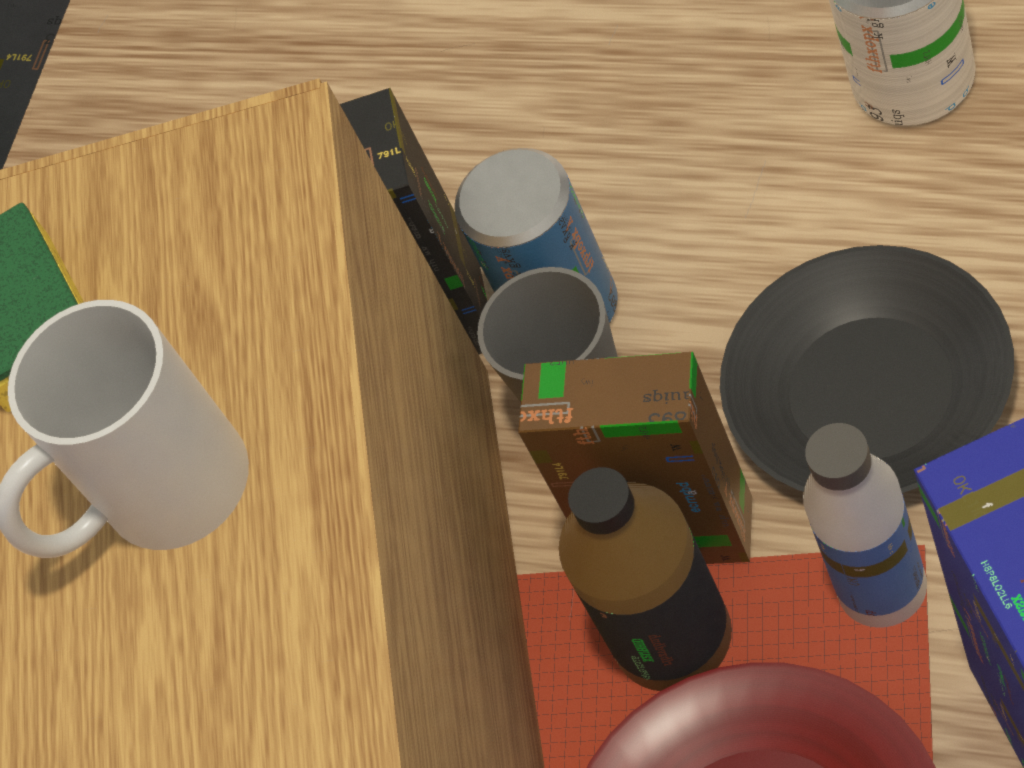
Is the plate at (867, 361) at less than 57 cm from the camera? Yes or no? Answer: no
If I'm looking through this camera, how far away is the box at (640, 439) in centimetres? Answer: 118.1 cm
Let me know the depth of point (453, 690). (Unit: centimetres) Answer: 109.9 cm
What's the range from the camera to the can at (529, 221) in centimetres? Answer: 129.8 cm
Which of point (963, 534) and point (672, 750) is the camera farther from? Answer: point (672, 750)
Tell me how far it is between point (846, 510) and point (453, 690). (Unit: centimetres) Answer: 21.3 cm
